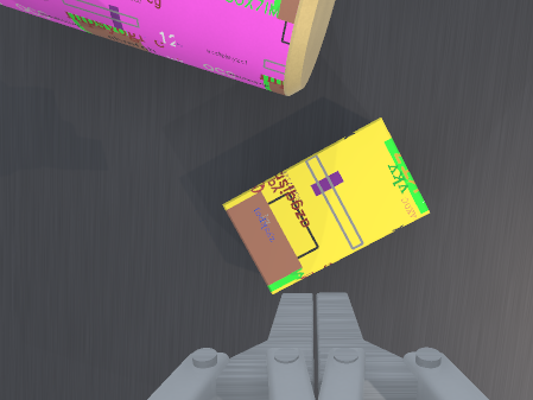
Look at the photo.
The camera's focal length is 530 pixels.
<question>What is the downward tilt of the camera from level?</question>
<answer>82 degrees</answer>
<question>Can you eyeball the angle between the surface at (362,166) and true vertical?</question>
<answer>90 degrees</answer>
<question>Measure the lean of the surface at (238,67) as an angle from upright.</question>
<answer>22 degrees</answer>
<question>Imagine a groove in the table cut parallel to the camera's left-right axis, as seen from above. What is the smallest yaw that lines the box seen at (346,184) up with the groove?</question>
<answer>29 degrees</answer>
